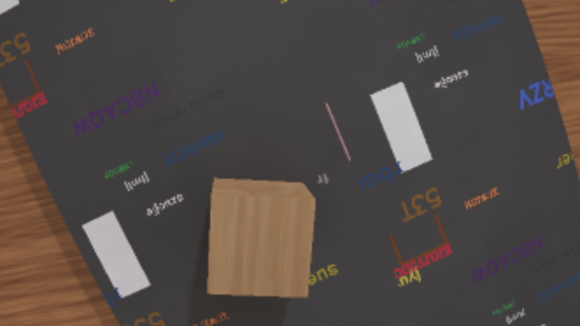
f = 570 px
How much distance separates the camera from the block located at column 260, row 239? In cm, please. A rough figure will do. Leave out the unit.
15

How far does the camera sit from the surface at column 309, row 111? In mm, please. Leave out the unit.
176

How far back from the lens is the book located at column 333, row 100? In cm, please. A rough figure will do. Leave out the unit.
18

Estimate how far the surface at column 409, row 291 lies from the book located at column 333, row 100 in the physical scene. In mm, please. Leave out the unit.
69

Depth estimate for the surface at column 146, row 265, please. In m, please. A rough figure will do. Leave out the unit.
0.18

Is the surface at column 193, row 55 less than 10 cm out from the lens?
No

